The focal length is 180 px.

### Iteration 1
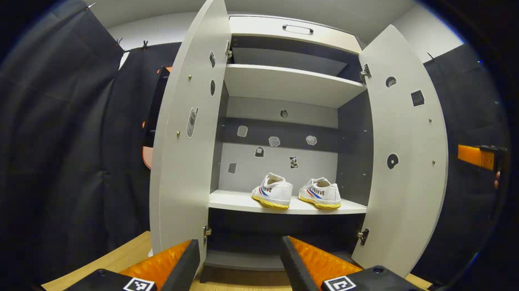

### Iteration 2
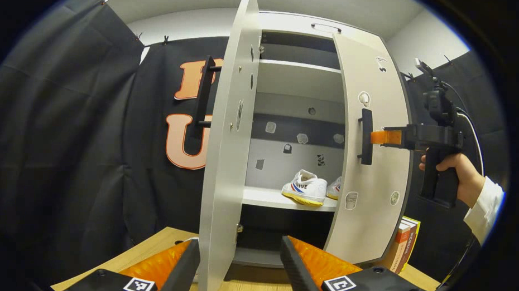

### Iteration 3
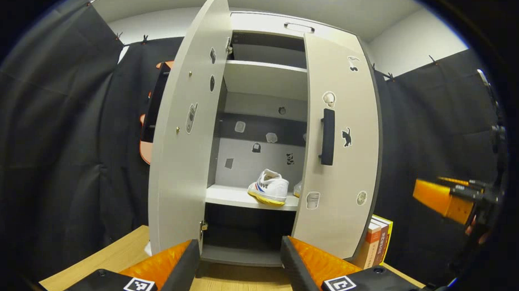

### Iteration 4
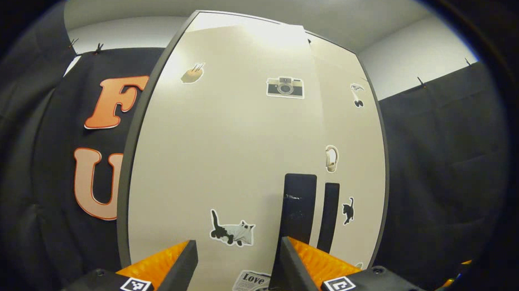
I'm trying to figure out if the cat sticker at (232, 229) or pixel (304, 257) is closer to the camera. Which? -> pixel (304, 257)
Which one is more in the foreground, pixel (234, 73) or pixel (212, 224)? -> pixel (212, 224)
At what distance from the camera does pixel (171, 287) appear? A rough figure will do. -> roughly 6 centimeters
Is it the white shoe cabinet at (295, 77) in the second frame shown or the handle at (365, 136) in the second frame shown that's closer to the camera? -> the handle
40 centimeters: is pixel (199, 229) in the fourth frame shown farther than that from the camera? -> nope
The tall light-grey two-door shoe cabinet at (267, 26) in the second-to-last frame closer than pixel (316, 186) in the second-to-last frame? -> nope
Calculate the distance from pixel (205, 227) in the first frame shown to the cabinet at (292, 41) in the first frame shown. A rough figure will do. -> roughly 74 centimeters
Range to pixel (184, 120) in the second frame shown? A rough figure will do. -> roughly 88 centimeters
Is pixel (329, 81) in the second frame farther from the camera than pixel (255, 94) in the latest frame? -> yep
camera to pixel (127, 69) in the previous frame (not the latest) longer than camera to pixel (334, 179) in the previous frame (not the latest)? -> yep
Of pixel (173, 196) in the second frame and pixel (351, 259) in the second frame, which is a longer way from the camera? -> pixel (173, 196) in the second frame
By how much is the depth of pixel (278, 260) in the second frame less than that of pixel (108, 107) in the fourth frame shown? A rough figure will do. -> 10 centimeters
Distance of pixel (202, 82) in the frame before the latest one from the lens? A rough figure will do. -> roughly 31 centimeters
